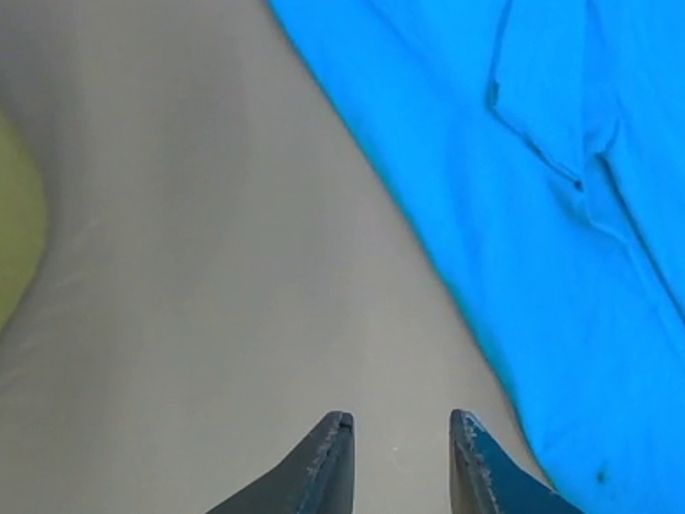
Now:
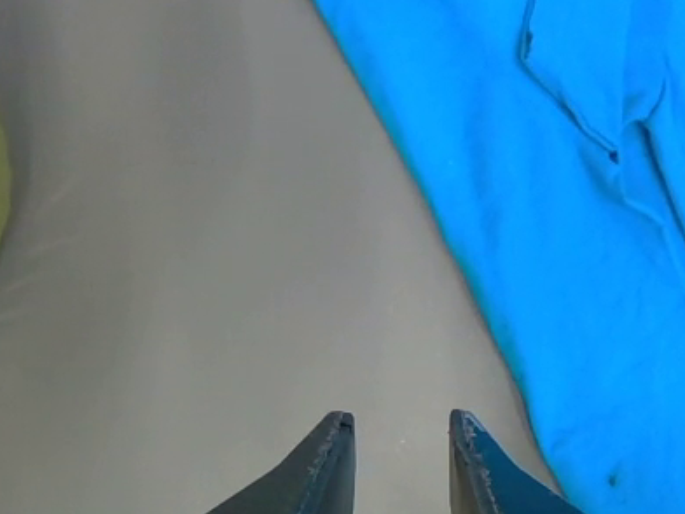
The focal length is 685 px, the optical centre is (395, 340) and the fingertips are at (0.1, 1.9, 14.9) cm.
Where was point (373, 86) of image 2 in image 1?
[361, 132]
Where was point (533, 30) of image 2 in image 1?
[499, 81]
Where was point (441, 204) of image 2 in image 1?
[427, 232]
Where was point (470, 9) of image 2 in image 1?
[443, 64]
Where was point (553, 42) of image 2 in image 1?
[517, 91]
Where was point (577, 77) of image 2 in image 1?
[541, 119]
